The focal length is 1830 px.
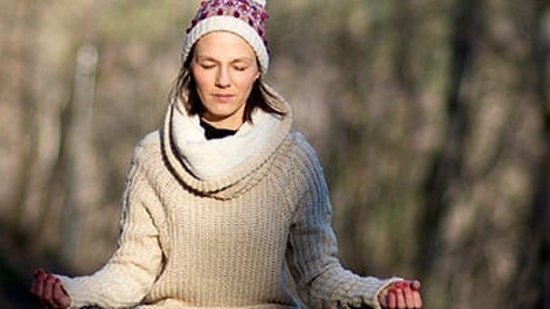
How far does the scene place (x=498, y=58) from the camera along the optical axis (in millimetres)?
39079

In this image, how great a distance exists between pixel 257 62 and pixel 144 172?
0.68 metres

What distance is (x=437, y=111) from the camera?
47368 millimetres

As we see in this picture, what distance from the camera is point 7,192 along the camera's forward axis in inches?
1679

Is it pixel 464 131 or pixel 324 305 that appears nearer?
pixel 324 305

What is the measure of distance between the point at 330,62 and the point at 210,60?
36.8m

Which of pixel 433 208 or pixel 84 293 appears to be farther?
pixel 433 208

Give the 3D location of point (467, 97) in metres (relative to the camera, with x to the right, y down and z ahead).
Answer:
(3.94, -1.16, 37.61)

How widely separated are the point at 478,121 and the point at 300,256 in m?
40.1

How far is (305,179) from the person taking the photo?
7.84 m

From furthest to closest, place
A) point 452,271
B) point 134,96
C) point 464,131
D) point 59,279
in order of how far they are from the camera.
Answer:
point 134,96 > point 452,271 > point 464,131 > point 59,279

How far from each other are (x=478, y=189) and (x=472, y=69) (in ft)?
36.5

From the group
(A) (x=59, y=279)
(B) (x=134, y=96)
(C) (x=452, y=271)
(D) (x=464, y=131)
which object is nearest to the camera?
(A) (x=59, y=279)

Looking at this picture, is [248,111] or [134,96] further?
[134,96]

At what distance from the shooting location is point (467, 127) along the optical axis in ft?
132

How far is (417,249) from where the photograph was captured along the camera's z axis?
3958cm

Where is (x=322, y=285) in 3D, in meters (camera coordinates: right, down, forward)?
(0.20, 0.55, 7.64)

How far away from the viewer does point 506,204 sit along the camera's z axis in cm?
5091

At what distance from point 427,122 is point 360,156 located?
2512 mm

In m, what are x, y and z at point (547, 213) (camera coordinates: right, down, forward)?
(4.07, 0.89, 27.41)

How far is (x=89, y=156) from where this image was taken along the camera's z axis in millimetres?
72870

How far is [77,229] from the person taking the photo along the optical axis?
63.1 meters

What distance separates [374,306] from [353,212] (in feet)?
123
